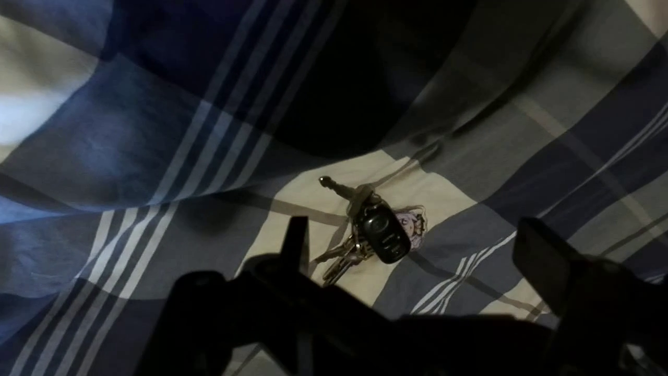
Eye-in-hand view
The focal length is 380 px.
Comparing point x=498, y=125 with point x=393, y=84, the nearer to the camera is point x=393, y=84.
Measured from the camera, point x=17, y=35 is 143 millimetres away.
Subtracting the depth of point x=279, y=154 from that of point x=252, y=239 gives 56 millimetres.
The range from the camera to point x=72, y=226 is 197 millimetres.
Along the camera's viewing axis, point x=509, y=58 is 223 millimetres out.
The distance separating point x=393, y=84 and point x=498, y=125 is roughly 101 millimetres.
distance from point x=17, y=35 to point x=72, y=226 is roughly 94 millimetres
